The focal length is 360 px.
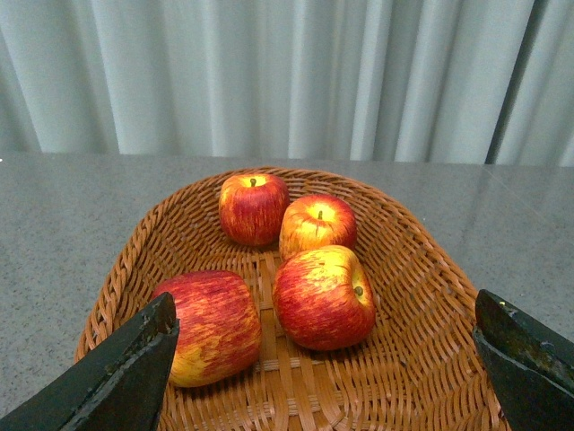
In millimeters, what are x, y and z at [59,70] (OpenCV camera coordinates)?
(-363, -240, 566)

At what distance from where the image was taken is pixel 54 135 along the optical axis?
1.993 feet

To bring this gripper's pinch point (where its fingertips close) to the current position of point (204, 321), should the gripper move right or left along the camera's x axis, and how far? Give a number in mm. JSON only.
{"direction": "left", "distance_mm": 55}

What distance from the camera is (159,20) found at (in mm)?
544

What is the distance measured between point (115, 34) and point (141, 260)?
426 mm

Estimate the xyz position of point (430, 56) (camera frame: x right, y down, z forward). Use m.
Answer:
(0.220, -0.252, 0.544)

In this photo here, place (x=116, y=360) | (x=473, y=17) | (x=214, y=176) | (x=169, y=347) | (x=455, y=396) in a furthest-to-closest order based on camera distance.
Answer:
1. (x=473, y=17)
2. (x=214, y=176)
3. (x=455, y=396)
4. (x=169, y=347)
5. (x=116, y=360)

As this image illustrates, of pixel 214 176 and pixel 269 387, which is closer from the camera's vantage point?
pixel 269 387

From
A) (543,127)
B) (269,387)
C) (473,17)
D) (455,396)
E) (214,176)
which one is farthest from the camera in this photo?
(543,127)

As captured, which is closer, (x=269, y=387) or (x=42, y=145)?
(x=269, y=387)

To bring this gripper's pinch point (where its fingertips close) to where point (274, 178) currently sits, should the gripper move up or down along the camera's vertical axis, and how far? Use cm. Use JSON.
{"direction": "up", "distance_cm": 6.2}

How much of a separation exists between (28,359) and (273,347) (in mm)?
176

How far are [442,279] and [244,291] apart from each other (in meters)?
0.137

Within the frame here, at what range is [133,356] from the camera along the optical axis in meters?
0.073

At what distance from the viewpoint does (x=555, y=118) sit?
1.976ft

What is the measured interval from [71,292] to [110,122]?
1.337 ft

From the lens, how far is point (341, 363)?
9.64 inches

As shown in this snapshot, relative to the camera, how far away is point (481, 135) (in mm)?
606

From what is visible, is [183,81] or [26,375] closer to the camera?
[26,375]

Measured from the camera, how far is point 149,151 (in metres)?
0.624

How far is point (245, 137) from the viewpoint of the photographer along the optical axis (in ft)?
2.057

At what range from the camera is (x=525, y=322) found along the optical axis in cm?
8.2

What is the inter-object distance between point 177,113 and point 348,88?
0.297 meters

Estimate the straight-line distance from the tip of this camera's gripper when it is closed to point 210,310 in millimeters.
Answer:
120

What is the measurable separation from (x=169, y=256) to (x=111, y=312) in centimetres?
9.8

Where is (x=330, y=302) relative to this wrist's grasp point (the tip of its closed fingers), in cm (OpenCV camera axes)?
(1.8, 2.8, 11.6)

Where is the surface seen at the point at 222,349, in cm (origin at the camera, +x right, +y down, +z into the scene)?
(-3.6, 7.3, 20.4)
